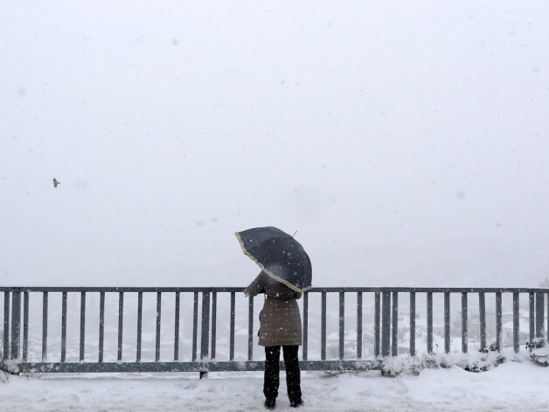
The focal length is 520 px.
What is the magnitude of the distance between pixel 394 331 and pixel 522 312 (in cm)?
223

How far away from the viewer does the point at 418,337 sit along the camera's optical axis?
11.0 metres

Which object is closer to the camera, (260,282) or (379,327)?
(260,282)

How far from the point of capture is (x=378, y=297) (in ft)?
24.7

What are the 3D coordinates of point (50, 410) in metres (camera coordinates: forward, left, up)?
(5.82, 2.51, -2.29)

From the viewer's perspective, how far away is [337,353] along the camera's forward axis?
26.0 feet

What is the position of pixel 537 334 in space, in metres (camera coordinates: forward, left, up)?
(7.84, -3.95, -1.94)

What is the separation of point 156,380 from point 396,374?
3.28 m

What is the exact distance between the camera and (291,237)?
19.4 feet

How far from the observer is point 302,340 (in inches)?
241

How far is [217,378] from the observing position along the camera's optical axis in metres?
7.15

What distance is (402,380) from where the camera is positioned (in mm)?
7042

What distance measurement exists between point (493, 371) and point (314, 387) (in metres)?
2.60

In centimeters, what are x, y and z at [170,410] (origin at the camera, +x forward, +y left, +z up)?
(588, 117, -231)

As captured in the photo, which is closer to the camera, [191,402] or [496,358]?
[191,402]

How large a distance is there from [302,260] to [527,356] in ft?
13.6

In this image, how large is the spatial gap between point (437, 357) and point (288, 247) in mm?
3140

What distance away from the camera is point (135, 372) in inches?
280

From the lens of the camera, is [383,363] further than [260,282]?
Yes

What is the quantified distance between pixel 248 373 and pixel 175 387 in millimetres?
1550

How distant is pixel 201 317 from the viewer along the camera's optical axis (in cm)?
731
